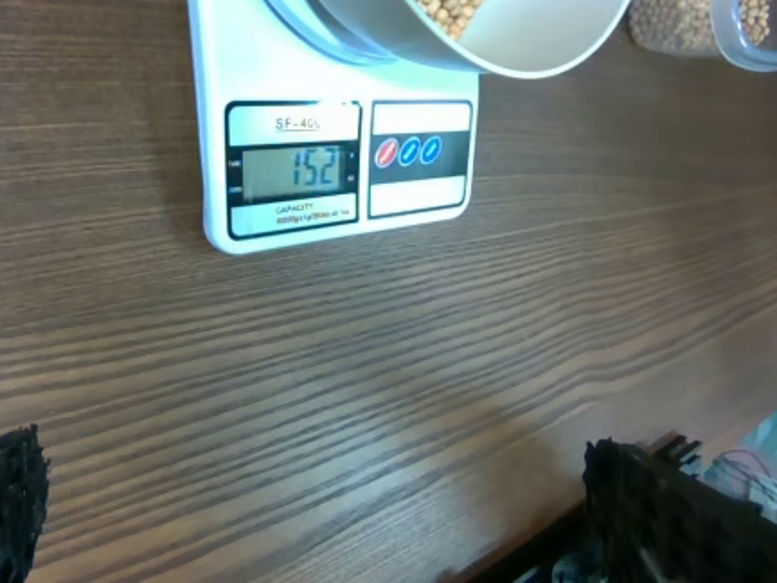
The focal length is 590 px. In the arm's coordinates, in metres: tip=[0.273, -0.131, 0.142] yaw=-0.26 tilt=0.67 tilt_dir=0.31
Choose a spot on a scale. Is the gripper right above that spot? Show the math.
Scale: pixel (330, 170)
Where the gripper would land: (100, 308)
Offset right in the image ≈ 0.095 m
Offset up in the image ≈ 0.055 m
Image right, in the arm's axes = (cos(yaw), sin(yaw)) = (cos(-0.26), sin(-0.26)) = (0.966, -0.257)
Image up, in the arm's axes = (-sin(yaw), cos(yaw)) = (0.257, 0.966)
Move = offset right × image right + offset up × image up = 0.095 × (0.966, -0.257) + 0.055 × (0.257, 0.966) = (0.106, 0.029) m
Target = tip + move = (0.273, -0.131) + (0.106, 0.029) = (0.379, -0.102) m
Distance to move = √(0.106² + 0.029²) = 0.110 m
Lined up (within 0.02 m)? 0.110 ≥ 0.02, so no
